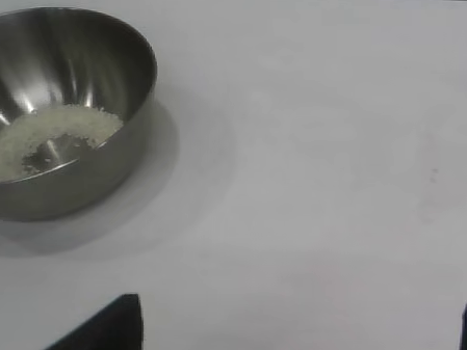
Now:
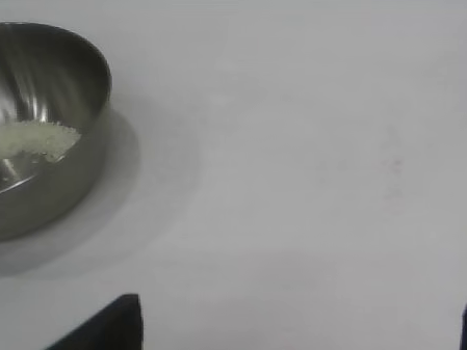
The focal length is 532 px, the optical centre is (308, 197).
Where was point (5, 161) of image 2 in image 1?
[49, 142]
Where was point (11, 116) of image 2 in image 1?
[58, 99]
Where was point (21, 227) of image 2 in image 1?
[58, 209]
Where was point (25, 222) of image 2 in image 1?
[63, 204]
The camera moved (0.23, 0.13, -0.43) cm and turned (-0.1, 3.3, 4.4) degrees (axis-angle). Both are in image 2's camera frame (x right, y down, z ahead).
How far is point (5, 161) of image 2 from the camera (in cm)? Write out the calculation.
In image 1: (49, 142)
Lens distortion: small
Without the rotation = (49, 142) rotated by (0.1, -3.3, -4.4) degrees = (6, 161)
Disparity in x = 6 - 5 = 1 px, too small to triangulate
Depth by eye: about 43.1 cm
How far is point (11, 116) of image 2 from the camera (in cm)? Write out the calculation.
In image 1: (58, 99)
Lens distortion: small
Without the rotation = (58, 99) rotated by (0.1, -3.3, -4.4) degrees = (12, 116)
Disparity in x = 12 - 11 = 1 px, too small to triangulate
Depth by eye: about 46.3 cm
